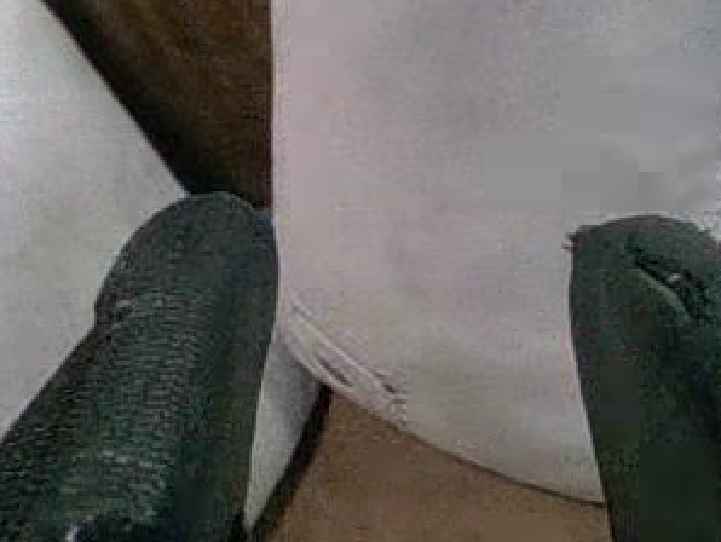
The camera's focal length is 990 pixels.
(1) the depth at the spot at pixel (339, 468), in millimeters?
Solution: Estimated at 534 millimeters.
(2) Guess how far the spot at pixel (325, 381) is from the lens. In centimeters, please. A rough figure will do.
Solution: The camera is 53 centimeters from the spot at pixel (325, 381).
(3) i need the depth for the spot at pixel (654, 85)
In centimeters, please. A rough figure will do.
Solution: 32 centimeters from the camera.
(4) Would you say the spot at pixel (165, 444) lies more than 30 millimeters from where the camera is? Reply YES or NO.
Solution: YES
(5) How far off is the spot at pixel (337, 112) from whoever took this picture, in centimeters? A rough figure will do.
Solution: 39 centimeters from the camera.
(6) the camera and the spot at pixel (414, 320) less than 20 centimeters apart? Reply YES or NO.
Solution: NO
